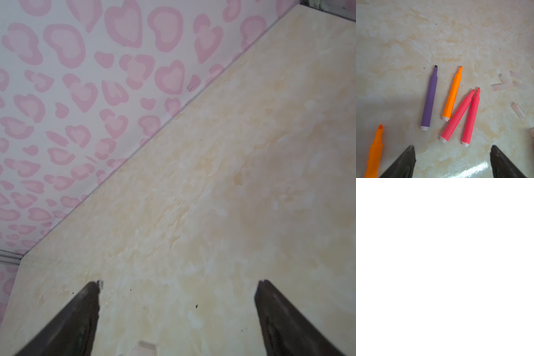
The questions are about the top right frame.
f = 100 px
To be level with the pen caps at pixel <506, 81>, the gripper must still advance twenty centimetres.
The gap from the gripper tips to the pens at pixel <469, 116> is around twelve centimetres.
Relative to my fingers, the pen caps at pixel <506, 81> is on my right.
